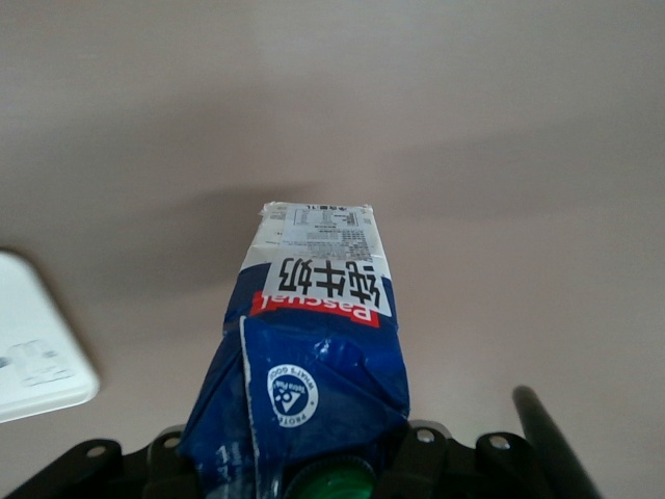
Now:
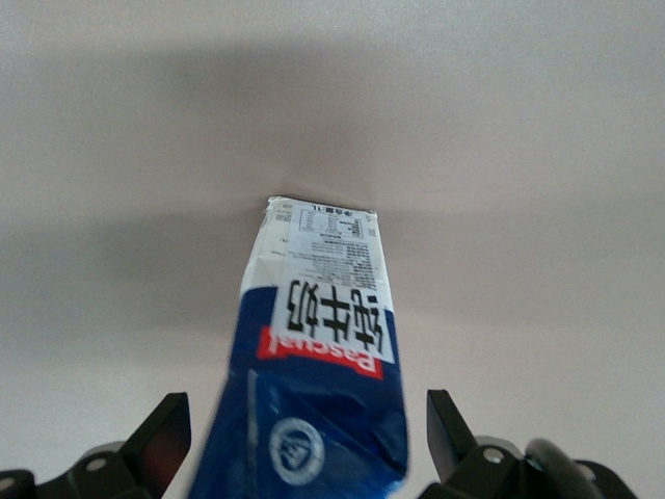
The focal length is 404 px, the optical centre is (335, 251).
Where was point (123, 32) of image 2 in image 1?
[337, 96]
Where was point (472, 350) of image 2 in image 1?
[551, 267]
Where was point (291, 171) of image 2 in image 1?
[432, 162]
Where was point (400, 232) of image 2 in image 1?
[499, 191]
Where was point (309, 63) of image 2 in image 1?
[443, 97]
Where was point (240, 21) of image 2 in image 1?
[404, 79]
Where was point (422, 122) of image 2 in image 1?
[509, 120]
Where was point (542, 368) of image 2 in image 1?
[599, 272]
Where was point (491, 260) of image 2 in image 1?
[557, 200]
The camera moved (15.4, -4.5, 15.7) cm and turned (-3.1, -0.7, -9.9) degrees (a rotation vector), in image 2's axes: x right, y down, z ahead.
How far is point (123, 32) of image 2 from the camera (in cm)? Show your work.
Same point in image 1: (337, 96)
Lens distortion: small
With the camera's turn undone = (337, 96) rotated by (3.1, 0.7, 9.9) degrees = (371, 74)
Parallax in x = 371 - 123 = 248 px
Pixels from centre = 371 - 335 = 36 px
Depth = (focal length * move right - pixels from centre * move ahead) / parallax = (404 * 15.4 - 36 * 15.7) / 248 = (6221.6 - 565.2) / 248 = 5656.4 / 248 = 22.8 cm
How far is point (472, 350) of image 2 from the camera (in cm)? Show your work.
Same point in image 1: (551, 267)
Lens distortion: small
With the camera's turn undone = (551, 267) rotated by (3.1, 0.7, 9.9) degrees = (553, 283)
Parallax in x = 553 - 472 = 81 px
Pixels from centre = 553 - 335 = 218 px
Depth = (focal length * move right - pixels from centre * move ahead) / parallax = (404 * 15.4 - 218 * 15.7) / 81 = (6221.6 - 3422.6) / 81 = 2799 / 81 = 34.6 cm
